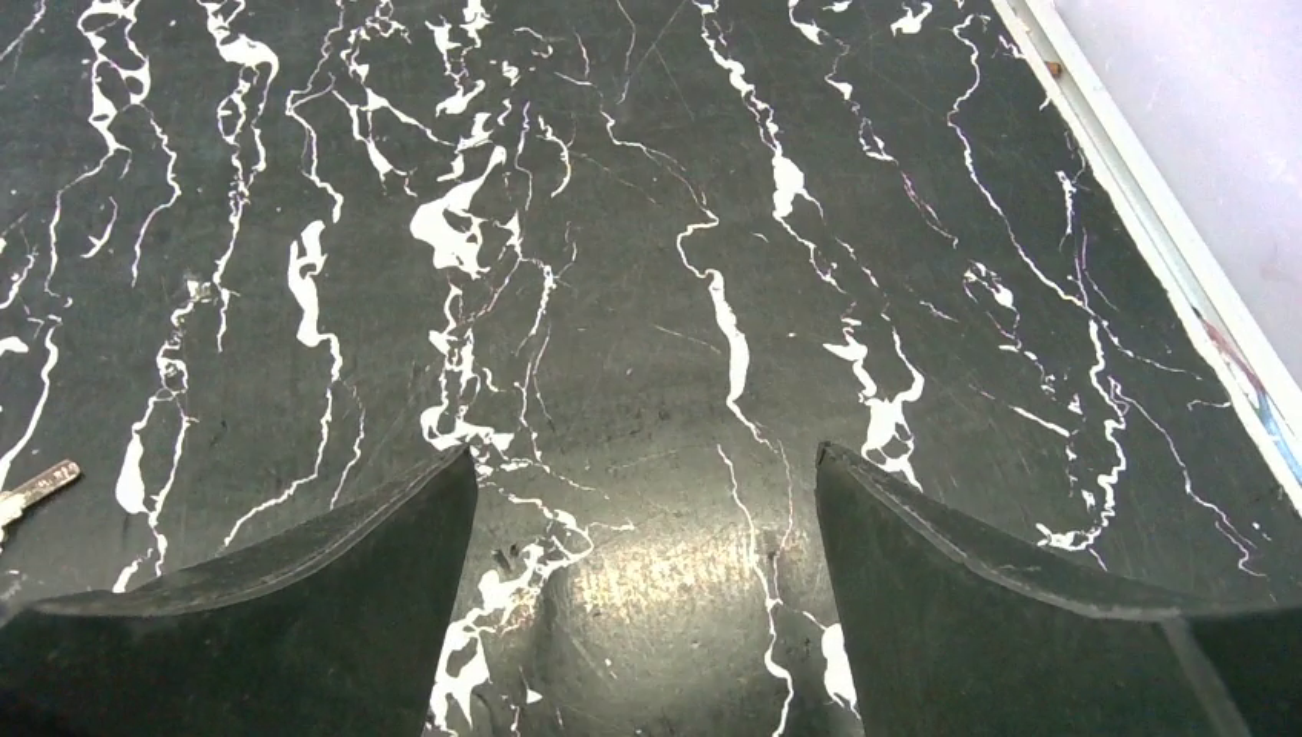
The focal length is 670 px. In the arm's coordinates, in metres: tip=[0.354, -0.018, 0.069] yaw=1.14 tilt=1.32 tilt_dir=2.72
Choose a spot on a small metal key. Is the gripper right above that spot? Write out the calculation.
Small metal key: at (60, 475)
Going straight down, the gripper lands at: (634, 514)
Gap right in the picture ≈ -0.185 m
Gap up in the picture ≈ 0.016 m
Picture right, in the arm's axes = (cos(yaw), sin(yaw)) = (cos(1.14), sin(1.14)) = (0.418, 0.909)
Picture up, in the arm's axes = (-sin(yaw), cos(yaw)) = (-0.909, 0.418)
Move = gap right × picture right + gap up × picture up = -0.185 × (0.418, 0.909) + 0.016 × (-0.909, 0.418) = (-0.092, -0.161) m
Goal = tip + move = (0.354, -0.018) + (-0.092, -0.161) = (0.262, -0.179) m
Distance to move = √((-0.092)² + (-0.161)²) = 0.185 m
Lined up (within 0.02 m)? 0.185 ≥ 0.02, so no
